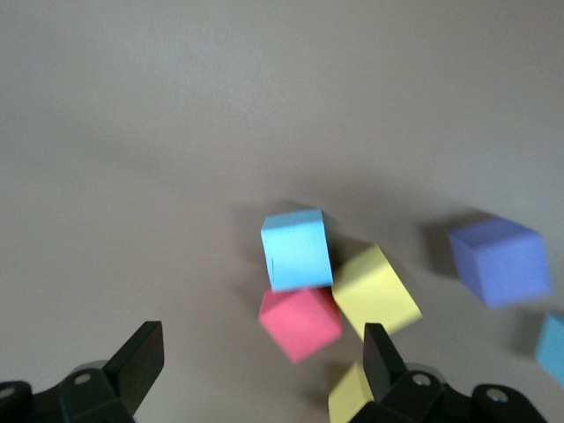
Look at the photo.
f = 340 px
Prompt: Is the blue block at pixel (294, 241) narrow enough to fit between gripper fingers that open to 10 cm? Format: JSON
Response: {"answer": true}

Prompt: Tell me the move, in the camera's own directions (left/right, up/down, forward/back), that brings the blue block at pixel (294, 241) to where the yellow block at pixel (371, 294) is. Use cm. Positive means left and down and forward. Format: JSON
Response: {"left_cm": -7.3, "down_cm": 5.1, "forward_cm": 0.7}

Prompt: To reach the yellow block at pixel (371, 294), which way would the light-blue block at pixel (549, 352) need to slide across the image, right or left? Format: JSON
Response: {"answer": "left"}

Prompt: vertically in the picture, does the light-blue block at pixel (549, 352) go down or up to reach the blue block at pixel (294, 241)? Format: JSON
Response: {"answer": "up"}

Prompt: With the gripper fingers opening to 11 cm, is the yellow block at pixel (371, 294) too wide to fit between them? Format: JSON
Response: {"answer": false}

